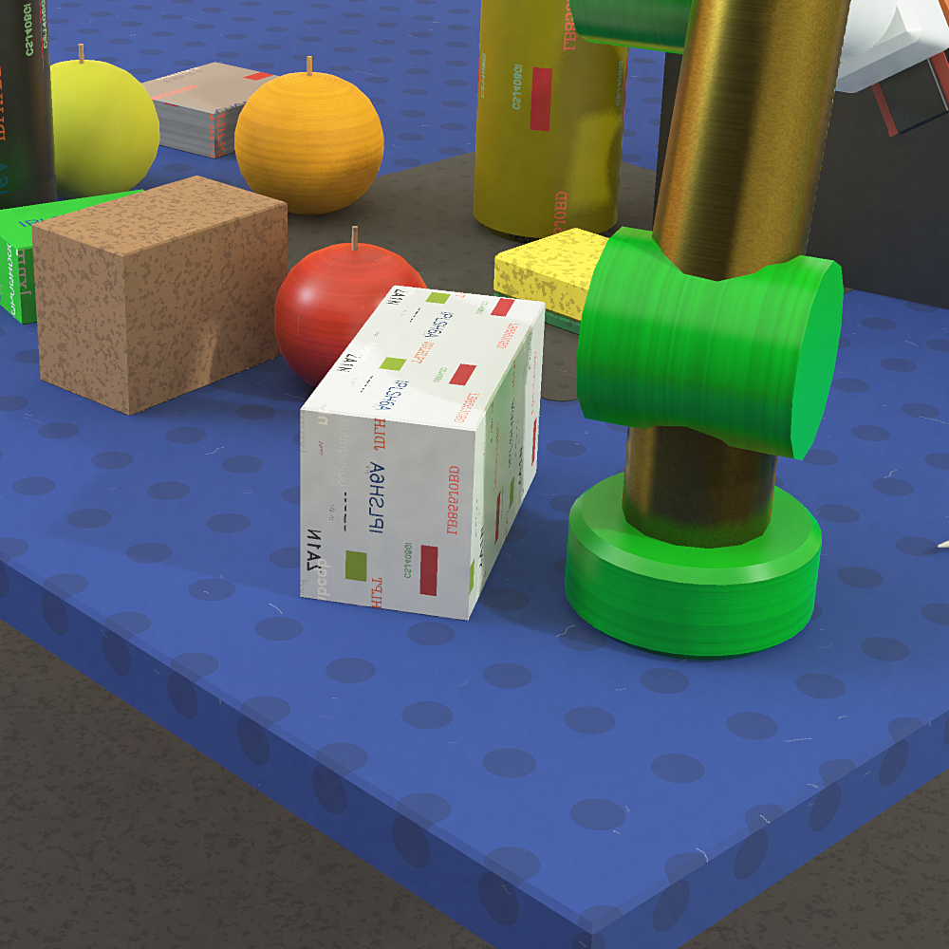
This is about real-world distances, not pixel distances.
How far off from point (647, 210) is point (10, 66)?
35.5cm

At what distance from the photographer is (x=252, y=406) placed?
874 millimetres

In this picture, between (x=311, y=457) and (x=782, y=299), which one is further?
(x=311, y=457)

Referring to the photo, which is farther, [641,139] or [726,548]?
[641,139]

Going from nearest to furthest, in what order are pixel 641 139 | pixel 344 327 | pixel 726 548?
pixel 726 548 → pixel 344 327 → pixel 641 139

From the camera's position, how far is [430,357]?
0.74 metres

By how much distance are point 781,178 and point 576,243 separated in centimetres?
34.1

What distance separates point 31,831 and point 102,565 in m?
1.08

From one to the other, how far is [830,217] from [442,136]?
30.9 cm

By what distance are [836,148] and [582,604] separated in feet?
1.27

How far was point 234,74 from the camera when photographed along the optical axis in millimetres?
1253

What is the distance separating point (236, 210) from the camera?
88.5 centimetres

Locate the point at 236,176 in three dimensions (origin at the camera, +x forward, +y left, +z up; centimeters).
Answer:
(116.1, 13.3, 16.7)

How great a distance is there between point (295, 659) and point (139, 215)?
0.869 feet

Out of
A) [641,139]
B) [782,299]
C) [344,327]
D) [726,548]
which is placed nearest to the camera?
[782,299]

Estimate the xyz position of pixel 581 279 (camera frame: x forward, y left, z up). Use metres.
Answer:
(0.952, -0.049, 0.090)

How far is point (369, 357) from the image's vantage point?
73.5cm

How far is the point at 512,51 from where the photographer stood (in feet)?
3.38

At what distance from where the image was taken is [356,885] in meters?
1.71

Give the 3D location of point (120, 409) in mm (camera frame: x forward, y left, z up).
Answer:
(861, 147, 27)

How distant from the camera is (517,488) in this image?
2.570ft

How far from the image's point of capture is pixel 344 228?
1086mm
